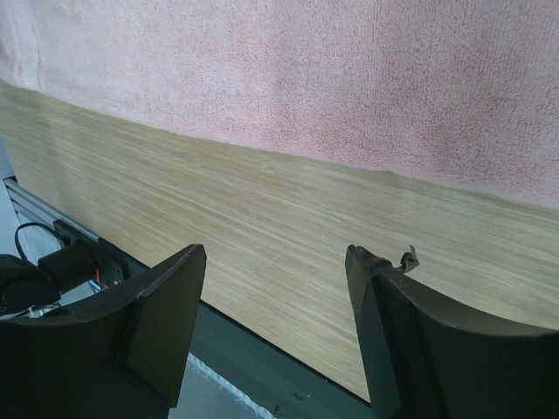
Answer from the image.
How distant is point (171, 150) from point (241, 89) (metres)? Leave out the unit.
0.112
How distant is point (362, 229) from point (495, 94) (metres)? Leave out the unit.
0.109
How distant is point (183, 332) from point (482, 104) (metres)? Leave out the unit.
0.167
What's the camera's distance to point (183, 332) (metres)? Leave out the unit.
0.115
